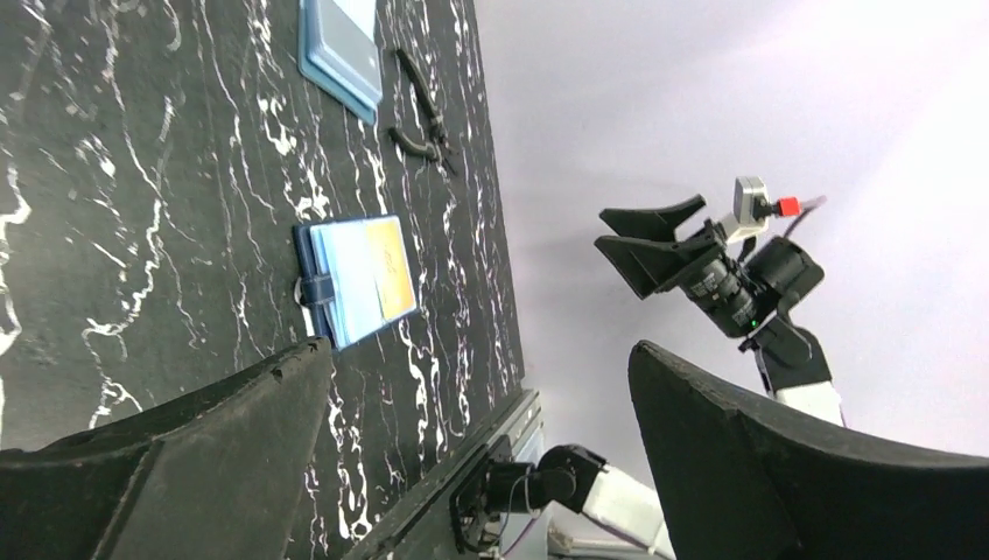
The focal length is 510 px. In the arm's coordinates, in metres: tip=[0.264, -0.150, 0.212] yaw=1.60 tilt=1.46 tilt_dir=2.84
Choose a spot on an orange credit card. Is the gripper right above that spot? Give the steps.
Orange credit card: at (393, 274)
Going straight down, the gripper lands at: (42, 380)
Gap right in the image ≈ 0.253 m
Gap up in the image ≈ 0.139 m
Image right, in the arm's axes = (cos(yaw), sin(yaw)) = (cos(1.60), sin(1.60)) = (-0.029, 1.000)
Image up, in the arm's axes = (-sin(yaw), cos(yaw)) = (-1.000, -0.029)
Move = gap right · image right + gap up · image up = 0.253 · (-0.029, 1.000) + 0.139 · (-1.000, -0.029) = (-0.146, 0.249) m
New position = tip + move = (0.264, -0.150) + (-0.146, 0.249) = (0.118, 0.099) m
Length of the move = √((-0.146)² + 0.249²) = 0.289 m
Lined up (within 0.02 m)? 0.289 ≥ 0.02, so no
